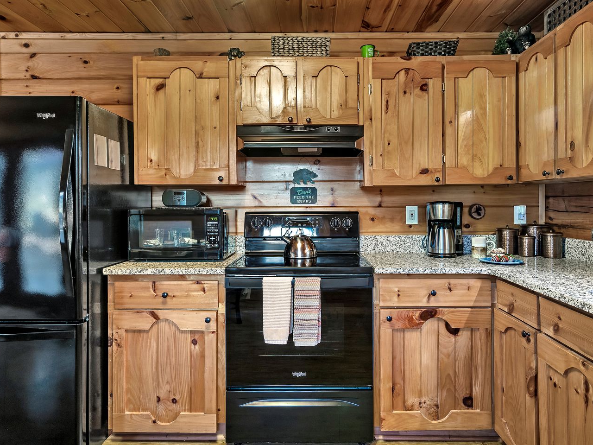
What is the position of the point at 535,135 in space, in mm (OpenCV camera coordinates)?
(1233, -450, 1995)

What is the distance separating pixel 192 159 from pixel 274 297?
0.93m

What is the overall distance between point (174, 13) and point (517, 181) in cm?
221

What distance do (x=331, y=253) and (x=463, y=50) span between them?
1594 millimetres

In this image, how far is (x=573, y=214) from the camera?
2196 millimetres

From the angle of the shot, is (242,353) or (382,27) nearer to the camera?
(242,353)

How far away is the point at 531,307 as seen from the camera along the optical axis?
1.53 meters

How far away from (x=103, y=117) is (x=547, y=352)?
2186 millimetres

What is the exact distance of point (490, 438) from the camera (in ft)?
6.39

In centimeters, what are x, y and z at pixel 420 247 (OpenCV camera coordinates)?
(80, 16, 247)

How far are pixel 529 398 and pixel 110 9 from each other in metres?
2.88

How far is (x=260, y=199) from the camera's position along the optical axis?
248 cm

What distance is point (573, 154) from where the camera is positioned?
1717mm

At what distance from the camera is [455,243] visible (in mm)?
2243

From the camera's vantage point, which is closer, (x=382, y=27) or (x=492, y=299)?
(x=492, y=299)

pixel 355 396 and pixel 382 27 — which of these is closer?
pixel 355 396

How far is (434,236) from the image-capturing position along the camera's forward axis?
7.38 feet

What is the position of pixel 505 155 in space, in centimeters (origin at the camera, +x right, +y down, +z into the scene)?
(117, -38, 216)

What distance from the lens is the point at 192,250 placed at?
210 cm

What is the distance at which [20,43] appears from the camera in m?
2.49

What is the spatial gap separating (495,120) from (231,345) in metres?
1.87
